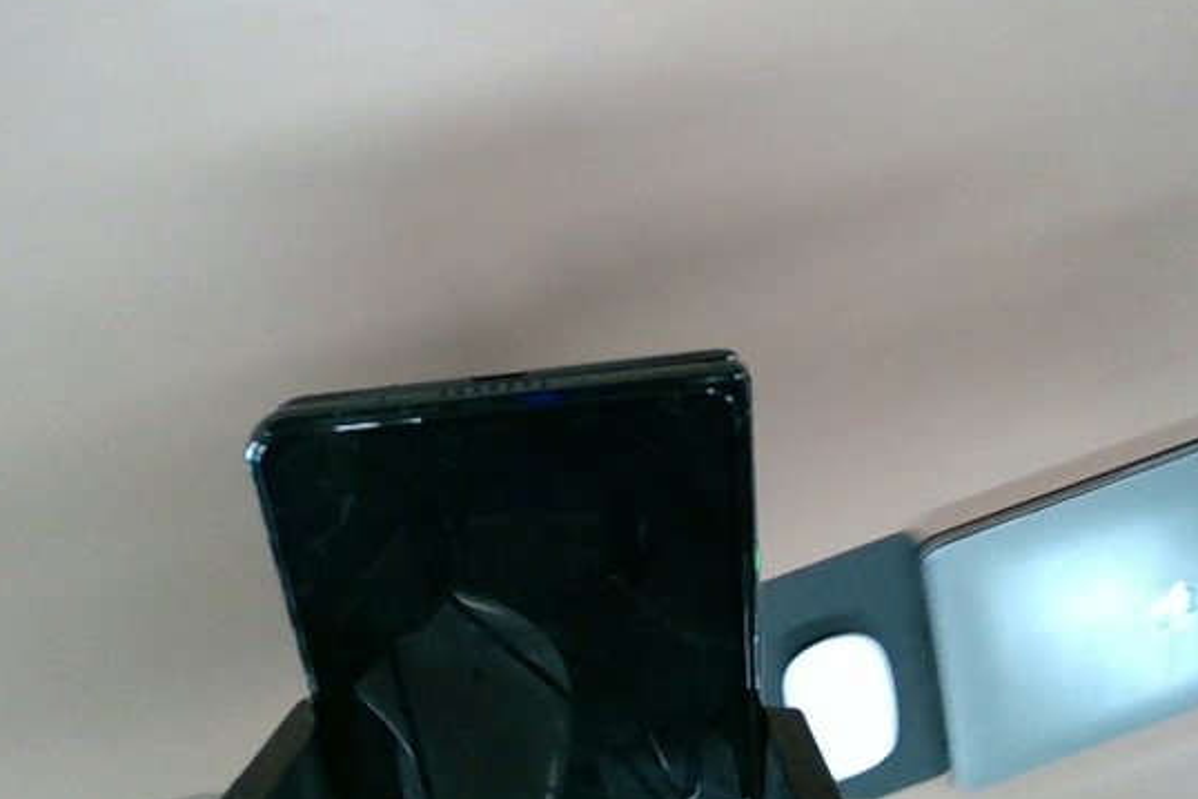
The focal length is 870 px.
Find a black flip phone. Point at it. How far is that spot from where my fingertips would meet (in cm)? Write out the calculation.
Where the fingertips would meet: at (551, 736), depth ≈ 16.4 cm
Black flip phone: at (517, 555), depth ≈ 12.7 cm
Ahead = object depth - fingertip depth = 12.7 - 16.4 = -3.7 cm
Right of the fingertips ≈ -0.3 cm
Down from the fingertips ≈ -4.1 cm
Distance = √(ahead² + right² + down²) = √((-3.7)² + (-0.3)² + (-4.1)²) = 5.5 cm
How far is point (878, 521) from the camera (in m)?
0.47
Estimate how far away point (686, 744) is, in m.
0.14
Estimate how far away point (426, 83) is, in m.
0.34
